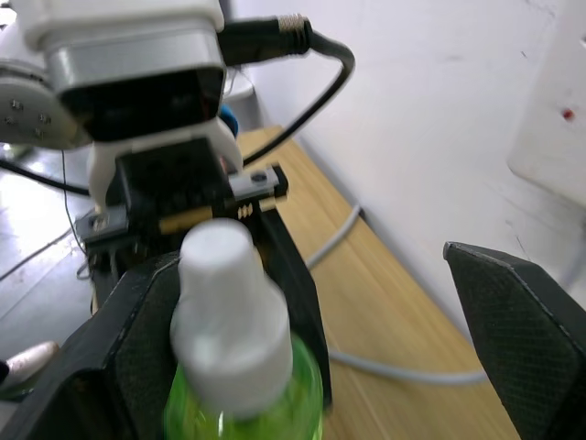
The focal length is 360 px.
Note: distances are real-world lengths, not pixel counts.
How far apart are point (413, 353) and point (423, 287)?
0.081m

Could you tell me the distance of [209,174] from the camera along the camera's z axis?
127mm

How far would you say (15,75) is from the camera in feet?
0.527

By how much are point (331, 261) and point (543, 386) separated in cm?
27.9

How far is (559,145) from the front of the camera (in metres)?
0.143

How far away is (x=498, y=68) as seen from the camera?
198mm

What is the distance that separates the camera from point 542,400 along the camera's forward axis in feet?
0.211

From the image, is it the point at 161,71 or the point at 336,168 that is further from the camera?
the point at 336,168

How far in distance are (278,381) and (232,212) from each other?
66 mm

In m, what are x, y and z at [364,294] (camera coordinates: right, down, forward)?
(0.063, 0.065, 0.314)

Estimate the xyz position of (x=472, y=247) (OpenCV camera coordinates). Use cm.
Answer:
(4.8, 0.7, 9.5)

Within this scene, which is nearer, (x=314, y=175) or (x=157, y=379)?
(x=157, y=379)

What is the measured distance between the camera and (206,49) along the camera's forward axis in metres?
0.098

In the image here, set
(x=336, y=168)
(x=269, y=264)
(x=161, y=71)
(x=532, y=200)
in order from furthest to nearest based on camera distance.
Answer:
(x=336, y=168)
(x=532, y=200)
(x=269, y=264)
(x=161, y=71)

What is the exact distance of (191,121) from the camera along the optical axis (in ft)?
0.410

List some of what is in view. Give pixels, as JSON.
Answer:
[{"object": "grey cable", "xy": [386, 370]}]

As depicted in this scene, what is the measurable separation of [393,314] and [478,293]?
0.736ft

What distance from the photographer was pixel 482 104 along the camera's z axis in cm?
21.5
